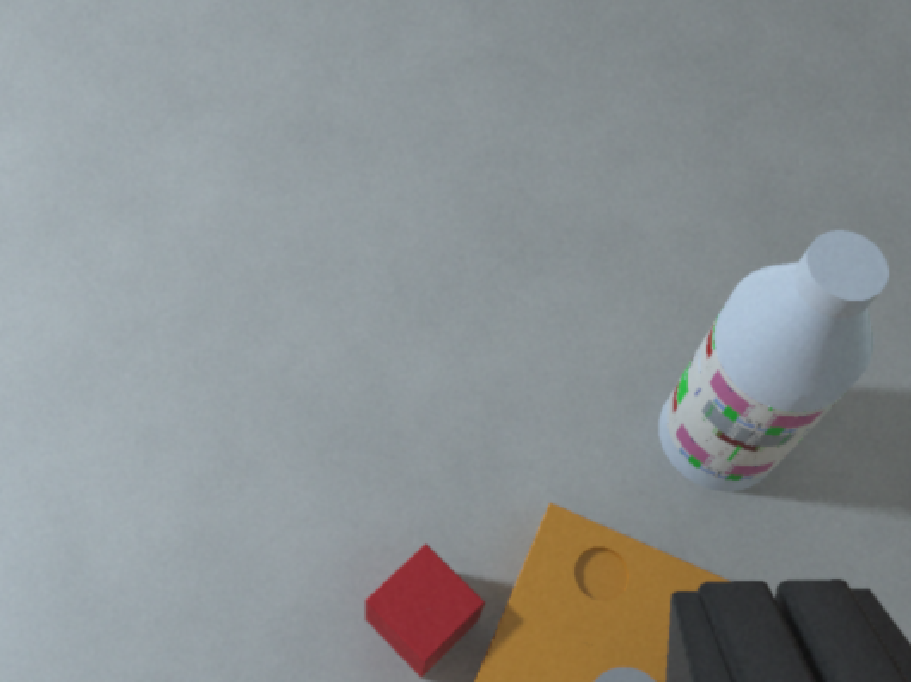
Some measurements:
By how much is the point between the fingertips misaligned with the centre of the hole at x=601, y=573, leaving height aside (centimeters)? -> approx. 12 centimeters
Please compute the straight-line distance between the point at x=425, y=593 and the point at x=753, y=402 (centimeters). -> approx. 16 centimeters
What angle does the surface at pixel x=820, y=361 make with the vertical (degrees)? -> approx. 28 degrees
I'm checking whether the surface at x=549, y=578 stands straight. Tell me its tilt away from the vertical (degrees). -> approx. 90 degrees
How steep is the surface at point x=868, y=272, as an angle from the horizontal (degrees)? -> approx. 0 degrees
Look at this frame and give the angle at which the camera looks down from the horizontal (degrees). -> approx. 62 degrees
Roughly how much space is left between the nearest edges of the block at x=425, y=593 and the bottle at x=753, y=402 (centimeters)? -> approx. 12 centimeters
